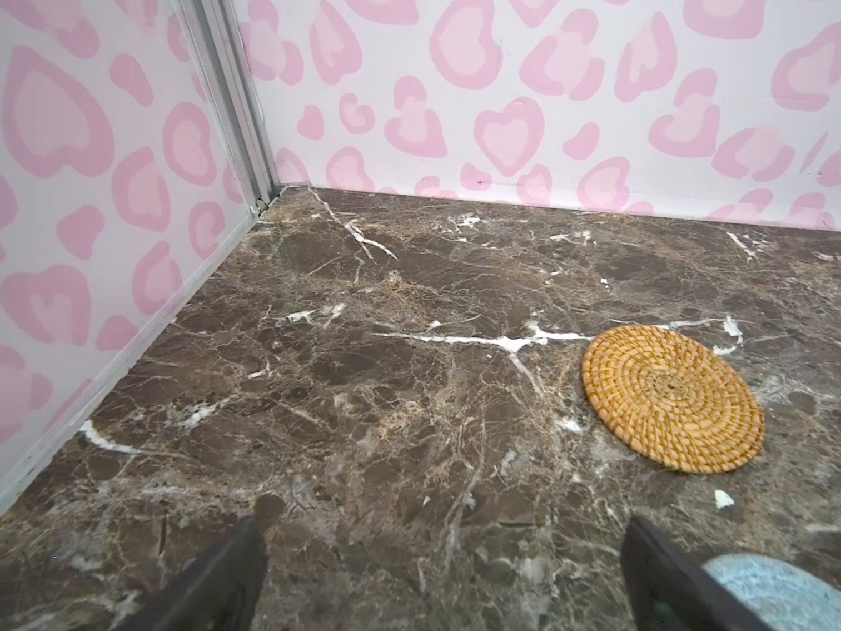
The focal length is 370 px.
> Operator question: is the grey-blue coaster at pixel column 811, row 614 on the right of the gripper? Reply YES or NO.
YES
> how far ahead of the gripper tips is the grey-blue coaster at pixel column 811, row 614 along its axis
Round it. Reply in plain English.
Along where the gripper points, the separation between its tips and the grey-blue coaster at pixel column 811, row 614 is 0.03 metres.
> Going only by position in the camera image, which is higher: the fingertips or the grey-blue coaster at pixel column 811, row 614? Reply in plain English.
The fingertips are higher in the camera image.
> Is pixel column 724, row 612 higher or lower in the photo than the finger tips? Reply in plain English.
Pixel column 724, row 612 is lower in the photo.
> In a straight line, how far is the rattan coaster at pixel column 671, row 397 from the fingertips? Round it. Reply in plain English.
Straight-line range from the fingertips to the rattan coaster at pixel column 671, row 397: 0.20 metres.
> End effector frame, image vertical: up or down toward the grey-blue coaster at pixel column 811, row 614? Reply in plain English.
In the gripper's camera frame, the direction toward the grey-blue coaster at pixel column 811, row 614 is down.
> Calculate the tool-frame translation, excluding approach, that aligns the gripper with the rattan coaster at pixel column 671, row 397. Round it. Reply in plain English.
To center the rattan coaster at pixel column 671, row 397 on the tool axis, the gripper moves 0.15 metres right and 0.06 metres down.
